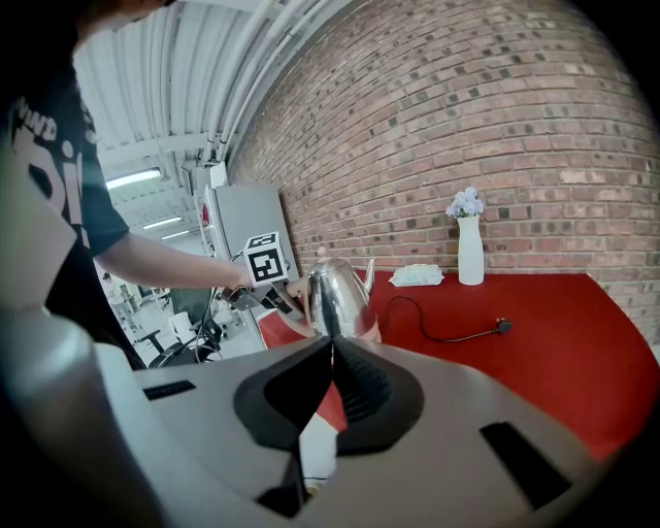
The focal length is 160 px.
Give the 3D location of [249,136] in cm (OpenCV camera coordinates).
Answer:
(-103.4, -155.1, 150.6)

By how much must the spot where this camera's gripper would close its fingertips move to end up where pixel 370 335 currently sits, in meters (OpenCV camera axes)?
(0.092, 0.111, 0.208)

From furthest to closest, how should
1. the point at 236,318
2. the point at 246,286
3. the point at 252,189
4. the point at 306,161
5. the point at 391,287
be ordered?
the point at 236,318 > the point at 252,189 > the point at 306,161 > the point at 391,287 > the point at 246,286

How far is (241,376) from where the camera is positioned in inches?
1.87

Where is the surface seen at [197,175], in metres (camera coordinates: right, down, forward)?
(-2.481, -1.566, 2.132)

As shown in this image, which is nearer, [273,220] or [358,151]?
[358,151]

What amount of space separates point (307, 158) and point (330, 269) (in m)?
0.99

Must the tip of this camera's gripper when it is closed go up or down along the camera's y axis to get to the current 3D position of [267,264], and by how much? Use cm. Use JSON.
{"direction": "up", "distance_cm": 4.6}

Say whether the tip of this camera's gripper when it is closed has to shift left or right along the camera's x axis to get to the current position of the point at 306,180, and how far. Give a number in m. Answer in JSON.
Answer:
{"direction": "left", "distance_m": 0.172}

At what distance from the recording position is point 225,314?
2.18 m

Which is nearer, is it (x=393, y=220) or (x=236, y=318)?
(x=393, y=220)

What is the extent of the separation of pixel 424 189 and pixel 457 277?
38.9 centimetres

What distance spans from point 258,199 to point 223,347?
5.857 feet

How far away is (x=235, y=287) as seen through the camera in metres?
0.29

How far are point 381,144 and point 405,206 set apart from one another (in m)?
0.32

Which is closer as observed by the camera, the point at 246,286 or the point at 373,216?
the point at 246,286

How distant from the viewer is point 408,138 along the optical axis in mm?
523

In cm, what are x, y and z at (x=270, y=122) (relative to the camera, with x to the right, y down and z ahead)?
(-57.9, -131.3, 113.1)

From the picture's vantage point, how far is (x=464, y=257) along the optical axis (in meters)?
0.46

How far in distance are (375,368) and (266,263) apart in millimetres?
241

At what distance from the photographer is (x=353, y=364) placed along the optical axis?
0.243 ft

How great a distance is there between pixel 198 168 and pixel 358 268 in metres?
3.13

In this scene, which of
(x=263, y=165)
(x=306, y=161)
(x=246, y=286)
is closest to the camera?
(x=246, y=286)

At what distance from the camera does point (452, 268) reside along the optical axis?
0.57 m

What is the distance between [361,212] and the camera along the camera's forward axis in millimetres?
818

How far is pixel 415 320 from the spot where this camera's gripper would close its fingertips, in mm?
383

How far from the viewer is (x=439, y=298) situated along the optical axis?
43.9cm
